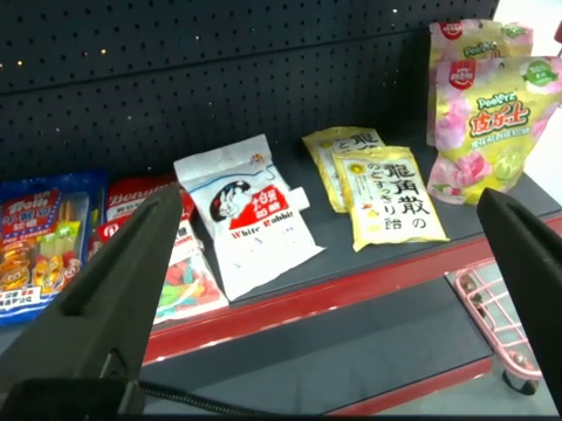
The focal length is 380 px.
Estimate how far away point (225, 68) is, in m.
0.56
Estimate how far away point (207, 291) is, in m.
0.47
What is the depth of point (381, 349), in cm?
83.4
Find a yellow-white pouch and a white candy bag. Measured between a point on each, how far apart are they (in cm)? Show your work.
Yellow-white pouch: at (391, 209), depth ≈ 53.7 cm
White candy bag: at (230, 179), depth ≈ 54.2 cm
Offset in the image plane ≈ 23.2 cm
Depth offset = 54.2 - 53.7 = 0.5 cm
Total distance = sqrt(offset in the image plane^2 + depth offset^2) = sqrt(23.2^2 + 0.5^2) = 23.2 cm
